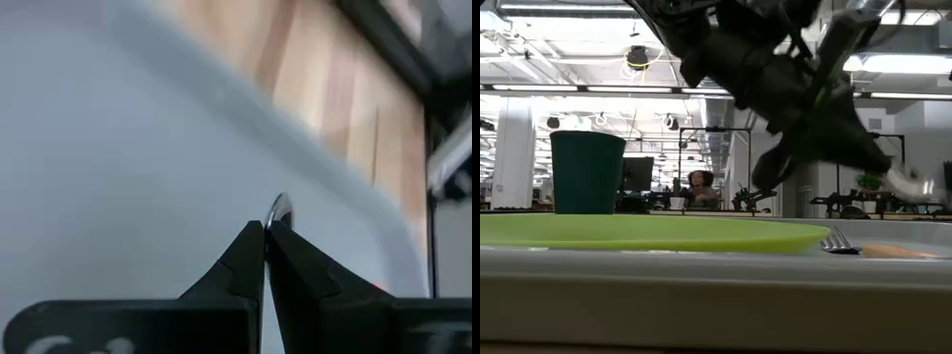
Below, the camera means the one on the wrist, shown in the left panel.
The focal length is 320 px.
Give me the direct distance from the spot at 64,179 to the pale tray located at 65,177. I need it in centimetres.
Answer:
0.1 cm.
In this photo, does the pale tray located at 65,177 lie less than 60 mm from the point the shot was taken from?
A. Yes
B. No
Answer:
B.
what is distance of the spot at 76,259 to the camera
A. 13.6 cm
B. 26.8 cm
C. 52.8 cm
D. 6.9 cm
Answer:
A.
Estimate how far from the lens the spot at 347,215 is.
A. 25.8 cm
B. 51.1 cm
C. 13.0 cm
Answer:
A.
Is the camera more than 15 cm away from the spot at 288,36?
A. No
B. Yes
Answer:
B.
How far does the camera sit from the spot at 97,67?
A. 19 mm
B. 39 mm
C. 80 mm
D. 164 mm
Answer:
D.
